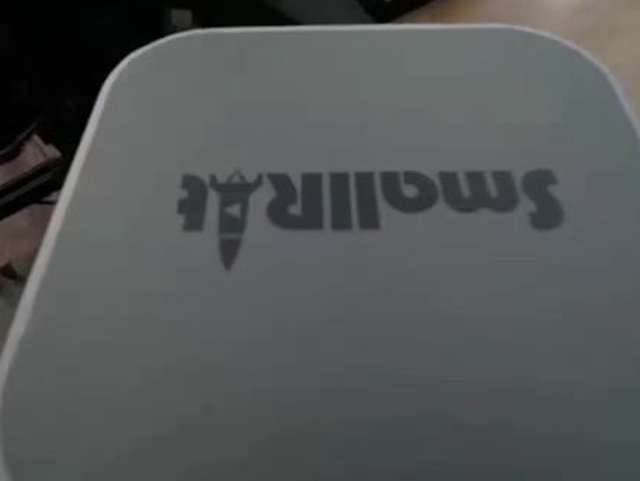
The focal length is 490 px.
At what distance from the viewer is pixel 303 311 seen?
4.5 cm

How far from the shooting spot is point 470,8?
0.478 meters

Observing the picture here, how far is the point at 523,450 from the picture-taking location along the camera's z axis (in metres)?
0.042

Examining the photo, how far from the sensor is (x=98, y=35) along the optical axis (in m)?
0.153

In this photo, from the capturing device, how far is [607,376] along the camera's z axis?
4.5 cm

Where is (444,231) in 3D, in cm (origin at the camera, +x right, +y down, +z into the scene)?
(1.2, -0.1, 5.0)

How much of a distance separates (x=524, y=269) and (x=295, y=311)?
0.023 meters

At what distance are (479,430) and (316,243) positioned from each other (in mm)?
22

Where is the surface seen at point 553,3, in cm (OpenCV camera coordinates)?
(18.9, -19.3, 41.8)

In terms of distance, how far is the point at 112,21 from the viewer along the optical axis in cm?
15.3

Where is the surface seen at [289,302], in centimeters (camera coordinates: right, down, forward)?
(-0.3, 0.6, 4.5)

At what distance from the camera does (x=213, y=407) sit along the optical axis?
40 millimetres

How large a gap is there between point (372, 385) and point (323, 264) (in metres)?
0.012

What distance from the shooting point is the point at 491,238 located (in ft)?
0.164

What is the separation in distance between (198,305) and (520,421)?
0.030 metres

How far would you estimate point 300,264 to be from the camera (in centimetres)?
4.7
